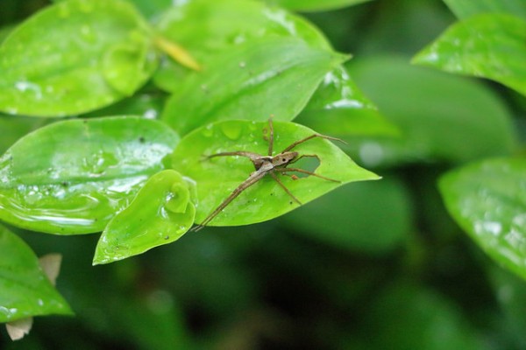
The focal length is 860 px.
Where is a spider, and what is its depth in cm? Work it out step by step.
Position in the image: (266, 169)
Endpoints: (191, 230), (335, 137)
Size in the image = sqrt((335 - 191)^2 + (230 - 137)^2) = 171 px
True size: about 3.7 cm
Depth = focal length * true size / size in the image = 860 * 3.7 / 171 = 18.6 cm
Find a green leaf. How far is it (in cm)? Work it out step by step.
Position in the image: (241, 168)
Endpoints: (173, 166), (376, 177)
Size in the image = sqrt((376 - 173)^2 + (177 - 166)^2) = 203 px
True size: about 4.5 cm
Depth = focal length * true size / size in the image = 860 * 4.5 / 203 = 19.1 cm
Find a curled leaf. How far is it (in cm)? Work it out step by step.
Position in the image: (149, 219)
Endpoints: (94, 264), (192, 184)
Size in the image = sqrt((192 - 94)^2 + (264 - 184)^2) = 127 px
True size: about 2.8 cm
Depth = focal length * true size / size in the image = 860 * 2.8 / 127 = 19.0 cm
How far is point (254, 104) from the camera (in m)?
0.20
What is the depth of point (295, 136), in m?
0.19
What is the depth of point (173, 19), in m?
0.23
